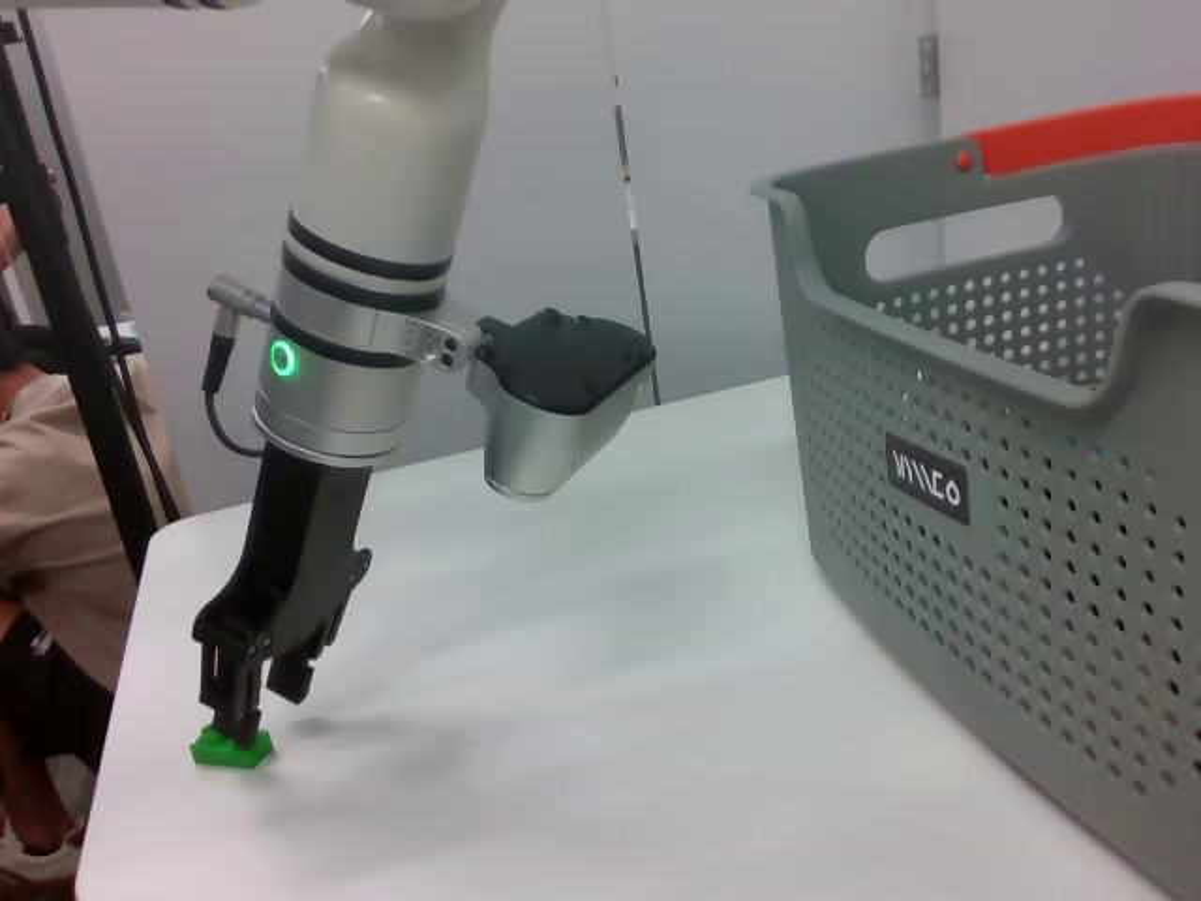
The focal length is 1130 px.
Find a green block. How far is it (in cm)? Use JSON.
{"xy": [229, 751], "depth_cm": 49.6}
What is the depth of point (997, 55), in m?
0.804
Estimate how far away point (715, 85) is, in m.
0.891
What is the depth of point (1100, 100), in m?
0.718
